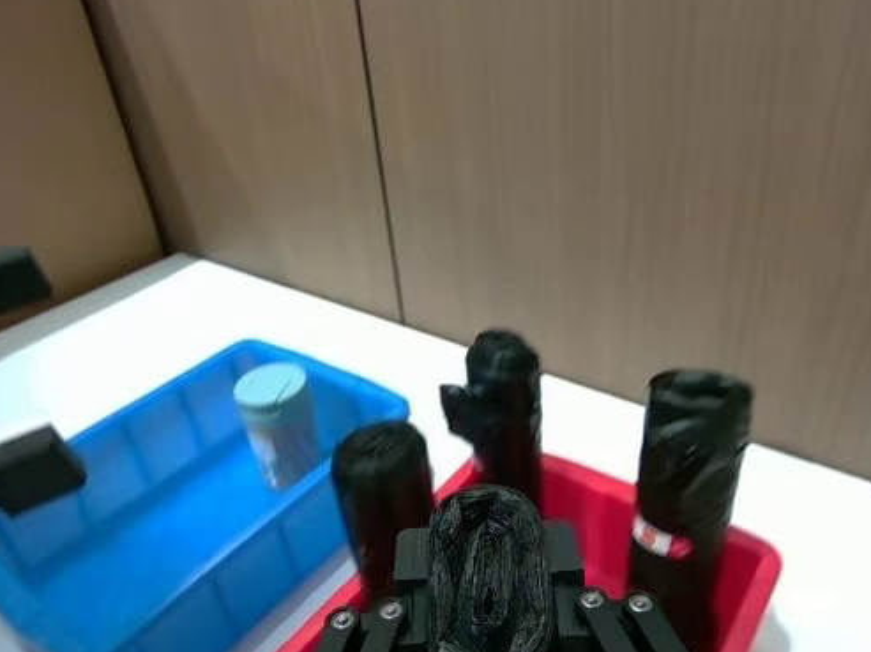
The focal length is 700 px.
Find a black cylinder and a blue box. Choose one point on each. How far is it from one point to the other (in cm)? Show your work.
Black cylinder: at (380, 467), depth ≈ 27.6 cm
Blue box: at (142, 573), depth ≈ 44.4 cm
Offset in the image plane ≈ 20.3 cm
Depth offset = 44.4 − 27.6 = 16.8 cm
Straight-line distance = √(offset in the image plane² + depth offset²) = √(20.3² + 16.8²) = 26.4 cm
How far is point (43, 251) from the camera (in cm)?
76.3
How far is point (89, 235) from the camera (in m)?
0.80
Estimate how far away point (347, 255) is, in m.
0.69
